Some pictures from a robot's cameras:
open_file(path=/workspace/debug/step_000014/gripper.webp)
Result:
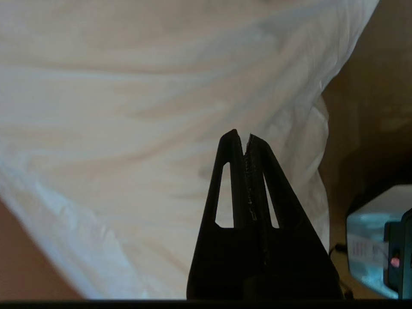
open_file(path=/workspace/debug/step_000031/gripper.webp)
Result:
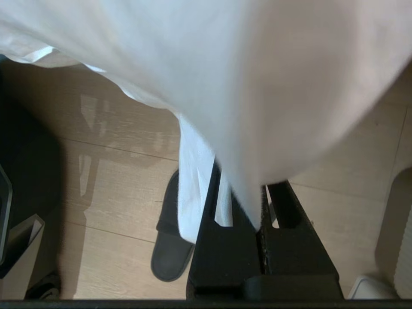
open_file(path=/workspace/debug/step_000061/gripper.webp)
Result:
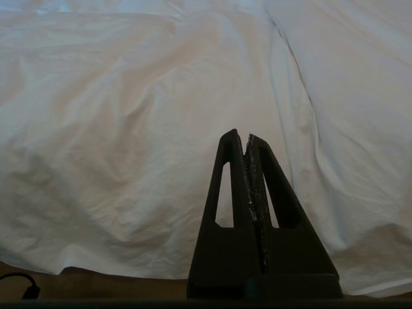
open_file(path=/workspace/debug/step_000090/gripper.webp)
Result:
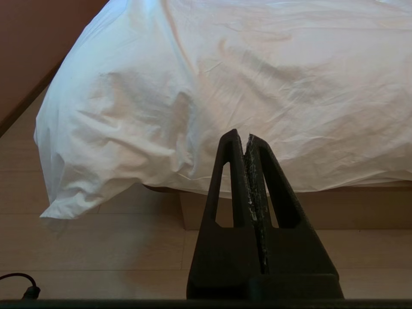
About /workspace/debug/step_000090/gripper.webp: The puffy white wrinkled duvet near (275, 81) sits 0.464 m from the camera.
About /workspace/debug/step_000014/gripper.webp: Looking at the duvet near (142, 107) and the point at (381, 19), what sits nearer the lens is the duvet near (142, 107).
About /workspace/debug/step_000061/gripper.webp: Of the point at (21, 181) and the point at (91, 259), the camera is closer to the point at (21, 181).
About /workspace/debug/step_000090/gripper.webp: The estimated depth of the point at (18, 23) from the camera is 1.390 m.
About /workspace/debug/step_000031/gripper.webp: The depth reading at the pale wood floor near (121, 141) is 0.683 m.
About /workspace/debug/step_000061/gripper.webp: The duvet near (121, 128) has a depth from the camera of 0.370 m.
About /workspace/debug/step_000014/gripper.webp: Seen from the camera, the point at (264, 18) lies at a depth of 0.287 m.
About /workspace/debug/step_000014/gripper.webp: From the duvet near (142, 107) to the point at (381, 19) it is 0.662 m.
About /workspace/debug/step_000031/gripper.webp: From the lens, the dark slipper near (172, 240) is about 0.634 m away.
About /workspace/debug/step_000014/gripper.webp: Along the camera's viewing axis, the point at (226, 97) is 0.321 m out.
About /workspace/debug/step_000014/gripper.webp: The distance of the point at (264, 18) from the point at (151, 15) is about 0.117 m.
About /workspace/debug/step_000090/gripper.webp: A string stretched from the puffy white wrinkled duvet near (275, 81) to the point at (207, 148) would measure 0.162 m.
